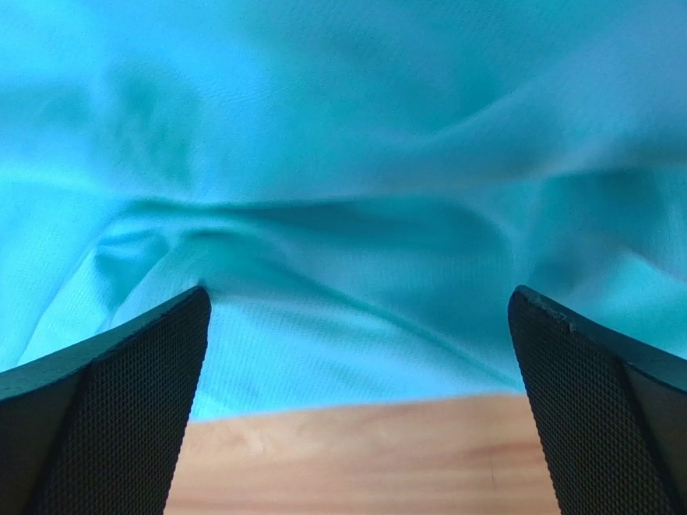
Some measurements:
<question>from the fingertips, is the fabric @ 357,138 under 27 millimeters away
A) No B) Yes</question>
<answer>A)</answer>
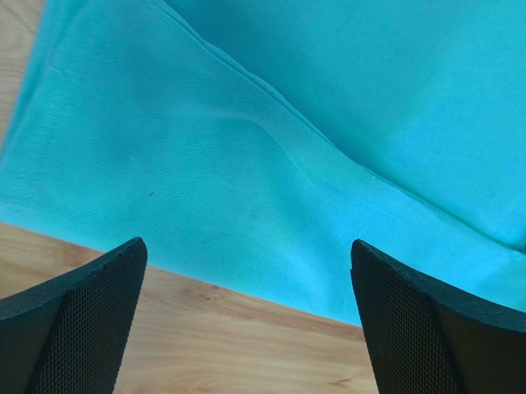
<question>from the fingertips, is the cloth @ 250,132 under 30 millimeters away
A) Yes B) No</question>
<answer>B)</answer>
